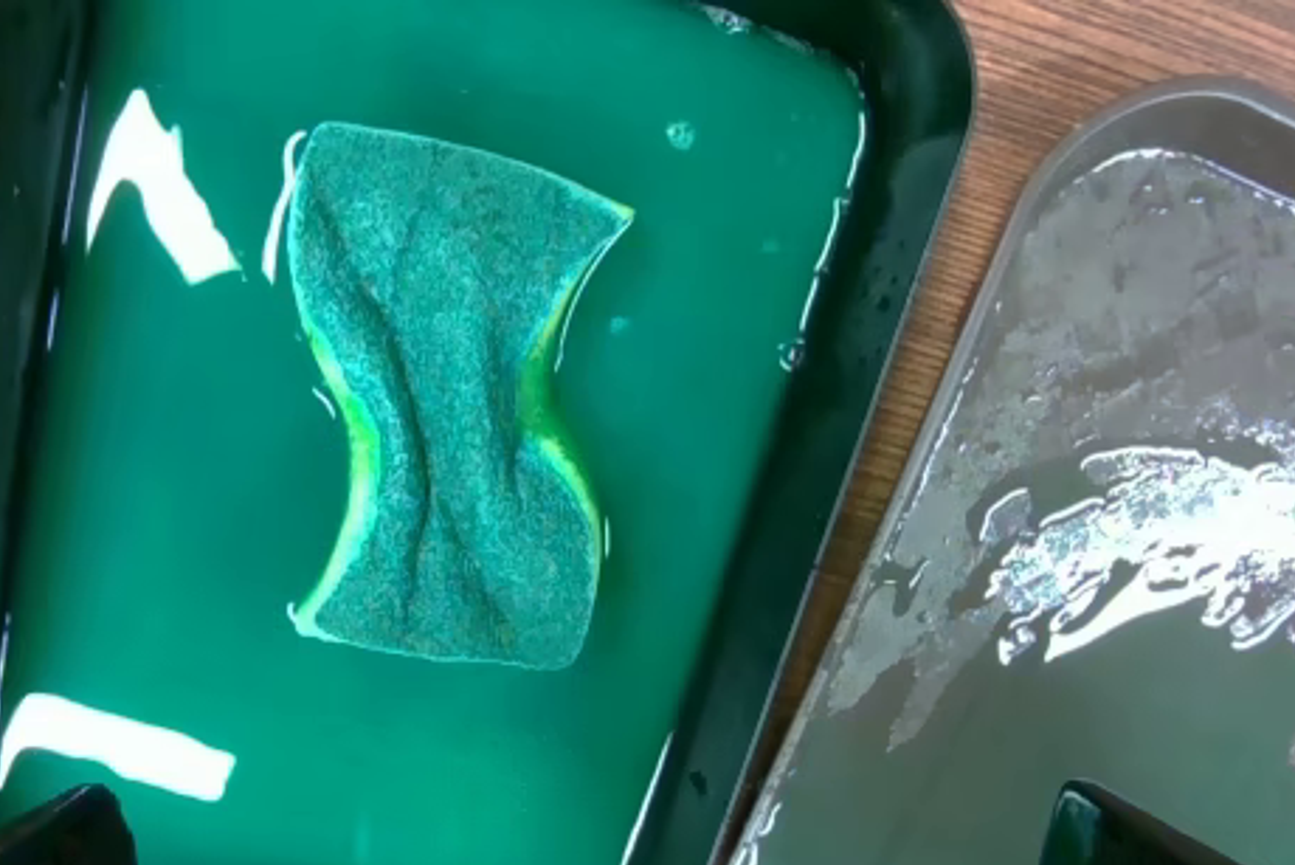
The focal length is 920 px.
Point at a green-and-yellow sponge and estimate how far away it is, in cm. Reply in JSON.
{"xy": [449, 240], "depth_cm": 18.4}
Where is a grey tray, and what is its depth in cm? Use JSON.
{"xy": [1166, 604], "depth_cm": 25.9}
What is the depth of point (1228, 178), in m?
0.23
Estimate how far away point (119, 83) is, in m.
0.20
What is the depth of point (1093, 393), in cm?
24.1
